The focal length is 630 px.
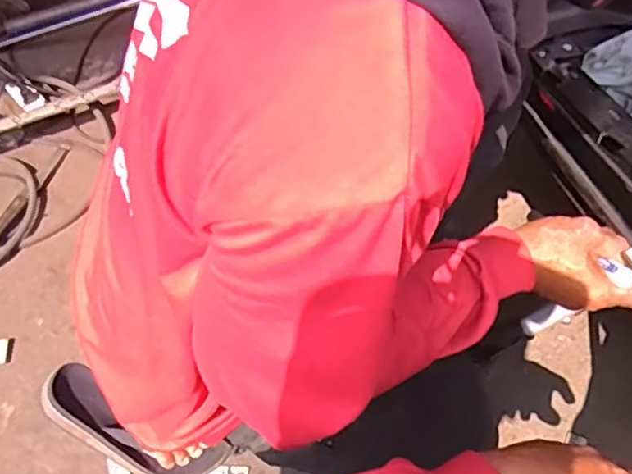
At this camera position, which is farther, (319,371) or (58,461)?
(58,461)

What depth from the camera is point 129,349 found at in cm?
54.6

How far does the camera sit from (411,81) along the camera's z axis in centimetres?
24.7

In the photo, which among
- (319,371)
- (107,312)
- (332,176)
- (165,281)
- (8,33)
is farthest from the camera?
(8,33)

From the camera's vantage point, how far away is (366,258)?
28.4 cm

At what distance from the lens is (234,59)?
27.0 cm

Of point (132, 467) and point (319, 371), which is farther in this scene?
point (132, 467)

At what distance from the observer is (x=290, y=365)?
0.35 metres

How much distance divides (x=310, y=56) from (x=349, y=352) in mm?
158

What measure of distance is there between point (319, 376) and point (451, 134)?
0.530 ft

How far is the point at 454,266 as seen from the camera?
0.48 metres

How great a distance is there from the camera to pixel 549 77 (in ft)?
2.23

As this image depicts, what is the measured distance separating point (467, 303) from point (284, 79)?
0.28 m

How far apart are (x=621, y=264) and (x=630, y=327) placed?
432mm

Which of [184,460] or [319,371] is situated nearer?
[319,371]

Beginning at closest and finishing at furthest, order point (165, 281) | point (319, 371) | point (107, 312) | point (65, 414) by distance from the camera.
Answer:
point (319, 371)
point (165, 281)
point (107, 312)
point (65, 414)

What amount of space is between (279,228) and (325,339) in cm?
8.3

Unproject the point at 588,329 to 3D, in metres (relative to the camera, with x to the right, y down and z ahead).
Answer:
(0.382, 0.129, 0.858)

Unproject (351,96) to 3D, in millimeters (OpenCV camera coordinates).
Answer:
(14, -56, 251)

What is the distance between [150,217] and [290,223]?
0.479 ft

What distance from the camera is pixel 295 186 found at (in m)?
0.27

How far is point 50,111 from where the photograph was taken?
1.11 m

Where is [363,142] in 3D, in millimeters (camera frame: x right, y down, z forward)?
(19, -38, 252)
